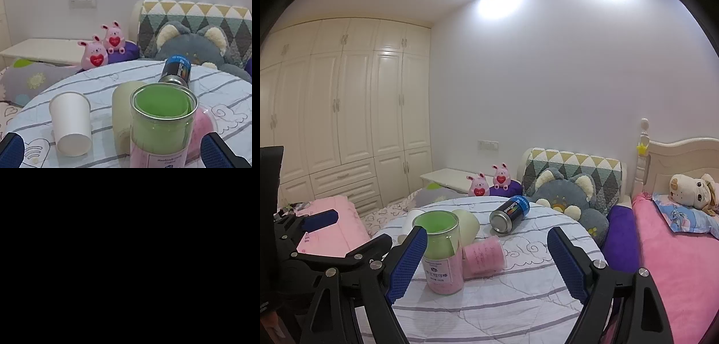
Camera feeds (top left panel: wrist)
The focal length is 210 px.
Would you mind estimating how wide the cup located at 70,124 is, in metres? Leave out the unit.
0.060

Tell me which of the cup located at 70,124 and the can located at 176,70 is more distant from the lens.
can

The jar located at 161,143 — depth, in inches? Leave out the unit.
7.5

